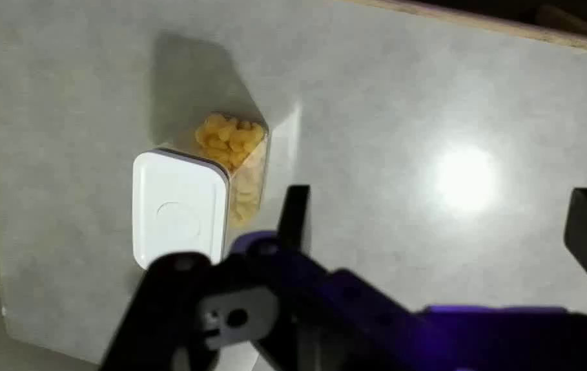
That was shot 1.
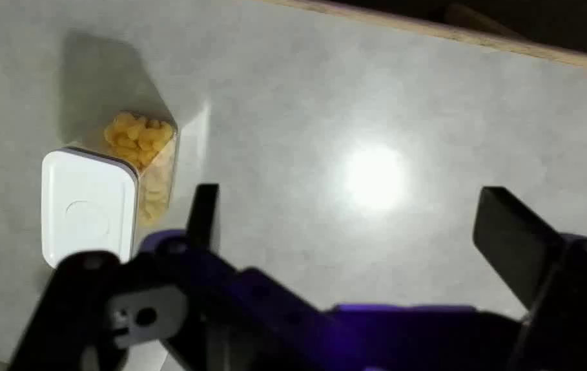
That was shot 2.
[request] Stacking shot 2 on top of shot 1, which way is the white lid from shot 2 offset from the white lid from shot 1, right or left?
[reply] Left
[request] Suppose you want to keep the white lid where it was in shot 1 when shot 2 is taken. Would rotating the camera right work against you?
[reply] Yes
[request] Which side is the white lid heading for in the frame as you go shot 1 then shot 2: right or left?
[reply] Left
